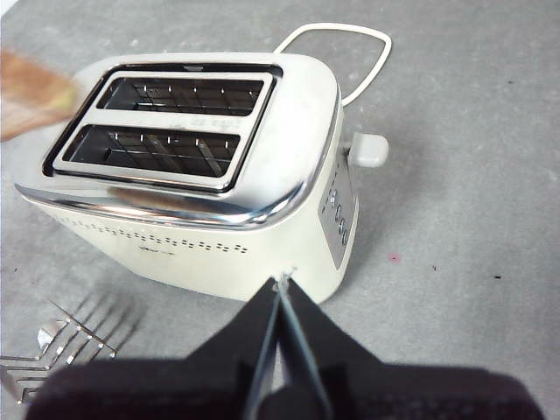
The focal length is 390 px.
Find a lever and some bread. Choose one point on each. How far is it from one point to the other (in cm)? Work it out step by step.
Lever: pixel (367, 150), depth: about 30.7 cm
Bread: pixel (30, 100), depth: about 20.1 cm
Difference across the image: about 19.4 cm
Depth difference = 30.7 - 20.1 = 10.6 cm
Total distance = sqrt(difference across the image^2 + depth difference^2) = sqrt(19.4^2 + 10.6^2) = 22.1 cm
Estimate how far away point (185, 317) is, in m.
0.418
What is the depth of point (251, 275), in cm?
31.1
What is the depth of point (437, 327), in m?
0.353
